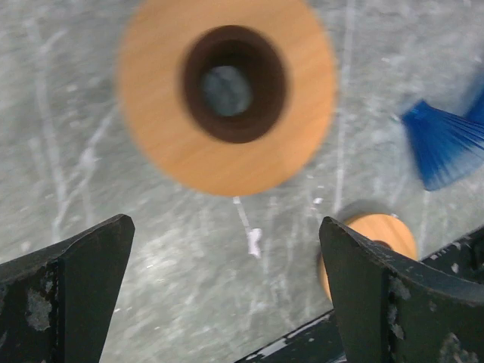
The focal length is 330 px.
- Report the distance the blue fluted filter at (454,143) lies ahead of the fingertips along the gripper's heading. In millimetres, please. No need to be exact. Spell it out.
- one hundred seventy millimetres
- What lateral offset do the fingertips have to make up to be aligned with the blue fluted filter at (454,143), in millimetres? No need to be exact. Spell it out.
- right two hundred thirty-two millimetres
